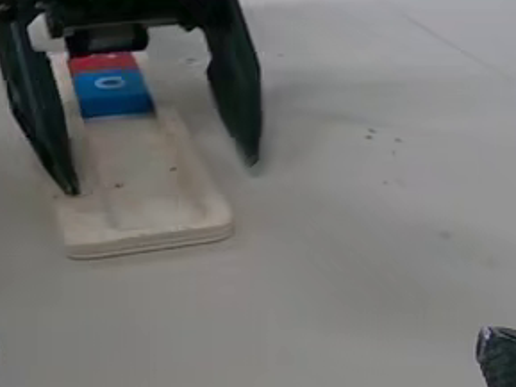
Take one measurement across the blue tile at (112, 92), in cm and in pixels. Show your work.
Real span ~ 3.2 cm
Opposite edges: (77, 96), (146, 90)
Apparent span = sqrt((146 - 77)**2 + (96 - 90)**2) = 69 px
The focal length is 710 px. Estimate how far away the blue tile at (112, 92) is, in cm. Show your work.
Distance from the camera = focal length * real span / apparent span = 710 * 3.2 / 69 = 32.9 cm
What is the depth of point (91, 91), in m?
0.321
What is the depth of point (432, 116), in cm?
31.3
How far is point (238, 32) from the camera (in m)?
0.293
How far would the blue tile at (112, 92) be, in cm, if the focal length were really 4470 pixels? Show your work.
Distance from the camera = focal length * real span / apparent span = 4470 * 3.2 / 69 = 207.3 cm
